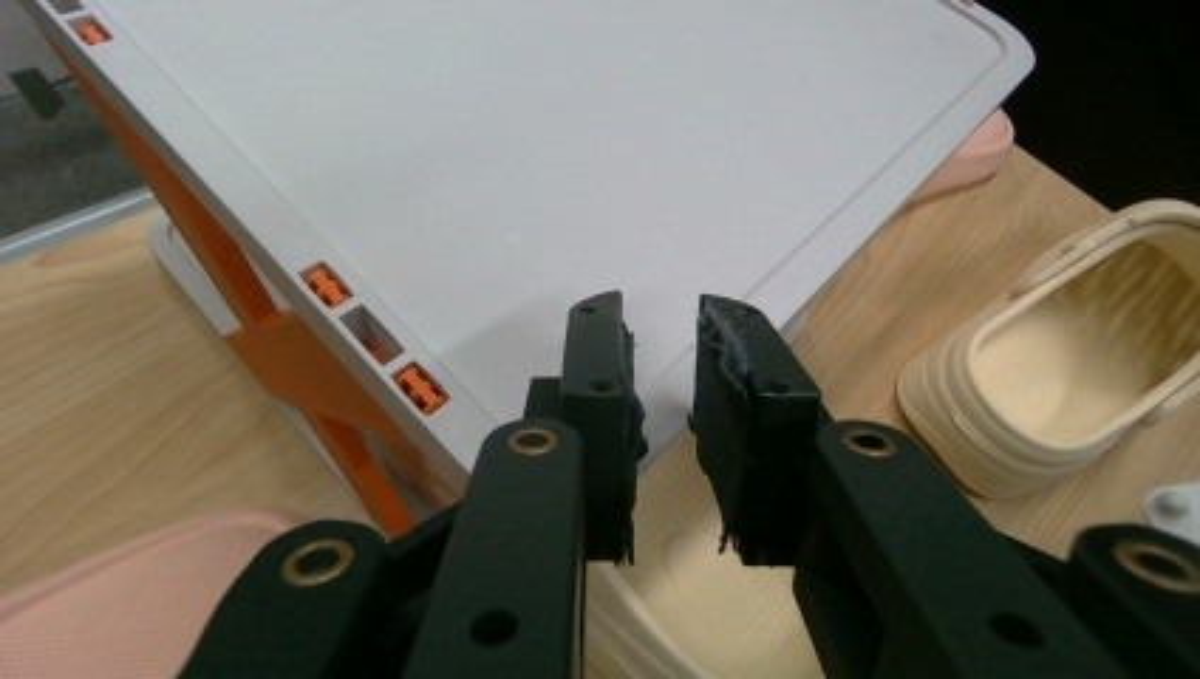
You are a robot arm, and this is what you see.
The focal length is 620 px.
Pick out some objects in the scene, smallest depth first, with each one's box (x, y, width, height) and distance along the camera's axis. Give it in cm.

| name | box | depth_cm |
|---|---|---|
| white plastic object | [23, 0, 1010, 470] | 15.3 |
| white plastic object | [897, 201, 303, 297] | 37.6 |

